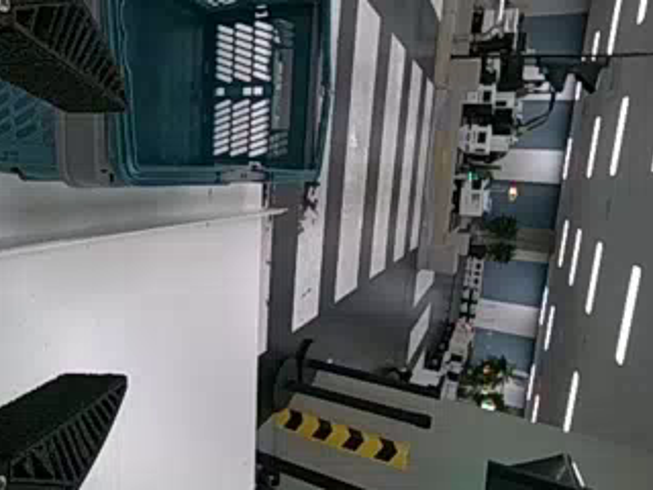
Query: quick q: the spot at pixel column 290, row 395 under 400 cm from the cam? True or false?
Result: true
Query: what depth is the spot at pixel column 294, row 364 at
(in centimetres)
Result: Its depth is about 276 cm.
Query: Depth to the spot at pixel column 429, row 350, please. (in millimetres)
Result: The depth is 9660 mm.
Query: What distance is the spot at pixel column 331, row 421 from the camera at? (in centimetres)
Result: About 271 cm.
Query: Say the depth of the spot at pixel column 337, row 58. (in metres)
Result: I'd estimate 2.84 m.
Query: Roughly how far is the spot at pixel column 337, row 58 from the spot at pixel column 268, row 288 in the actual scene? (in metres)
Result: Best guess: 1.56 m.
